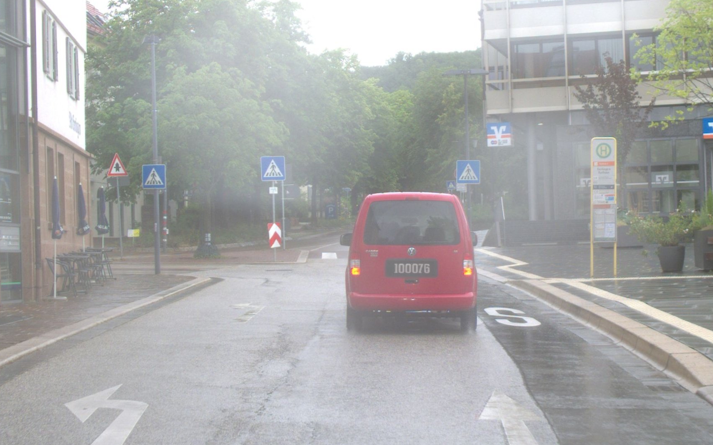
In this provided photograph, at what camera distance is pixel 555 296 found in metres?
25.7

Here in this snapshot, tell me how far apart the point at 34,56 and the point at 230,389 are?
14.5 m

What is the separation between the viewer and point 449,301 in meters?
17.8

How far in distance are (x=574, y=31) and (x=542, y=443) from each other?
2131 inches

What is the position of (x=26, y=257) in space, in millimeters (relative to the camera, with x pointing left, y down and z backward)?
(5866, 610, -25443)

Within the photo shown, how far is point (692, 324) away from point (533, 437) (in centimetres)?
842

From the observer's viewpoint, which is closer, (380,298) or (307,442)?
(307,442)

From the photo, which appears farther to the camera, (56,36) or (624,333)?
(56,36)

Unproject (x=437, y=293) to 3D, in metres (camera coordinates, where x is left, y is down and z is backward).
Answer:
(-1.01, 0.88, -17.85)

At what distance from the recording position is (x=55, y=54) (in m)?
27.9

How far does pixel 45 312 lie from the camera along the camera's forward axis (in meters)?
21.4

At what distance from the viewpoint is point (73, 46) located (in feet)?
99.8

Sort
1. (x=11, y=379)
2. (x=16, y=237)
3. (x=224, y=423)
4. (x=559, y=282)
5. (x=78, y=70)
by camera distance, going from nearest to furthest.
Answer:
(x=224, y=423), (x=11, y=379), (x=16, y=237), (x=559, y=282), (x=78, y=70)

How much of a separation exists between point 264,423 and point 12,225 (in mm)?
12554

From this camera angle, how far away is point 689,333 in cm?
1690

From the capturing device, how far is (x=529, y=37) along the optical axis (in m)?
62.8

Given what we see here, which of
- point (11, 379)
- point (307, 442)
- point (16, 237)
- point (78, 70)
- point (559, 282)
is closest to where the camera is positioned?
point (307, 442)

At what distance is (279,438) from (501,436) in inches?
60.6

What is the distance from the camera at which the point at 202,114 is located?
48.4 m

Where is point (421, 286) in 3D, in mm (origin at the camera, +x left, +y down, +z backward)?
(-816, 796, -17872)

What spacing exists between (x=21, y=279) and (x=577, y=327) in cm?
1080

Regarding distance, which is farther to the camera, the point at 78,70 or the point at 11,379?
the point at 78,70

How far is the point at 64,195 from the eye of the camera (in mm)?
28563
